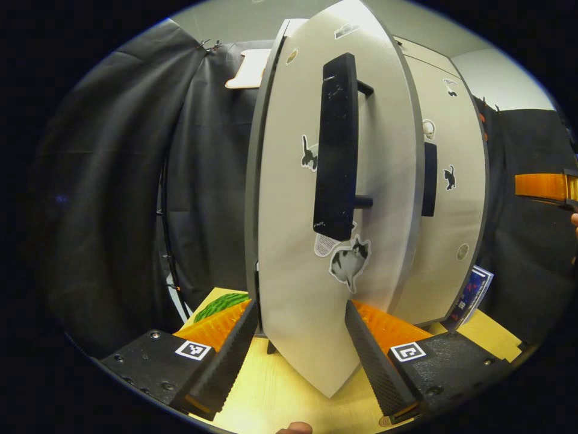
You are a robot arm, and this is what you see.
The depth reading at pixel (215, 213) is 0.691 m.
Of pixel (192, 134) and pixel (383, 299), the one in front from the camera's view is pixel (383, 299).
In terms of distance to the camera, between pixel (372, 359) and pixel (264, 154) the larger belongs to pixel (264, 154).
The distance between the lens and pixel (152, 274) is 0.554 m.
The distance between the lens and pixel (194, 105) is 0.574 m.
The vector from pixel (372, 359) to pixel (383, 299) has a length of 0.061 m.
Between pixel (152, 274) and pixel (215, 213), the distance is 0.371 m.
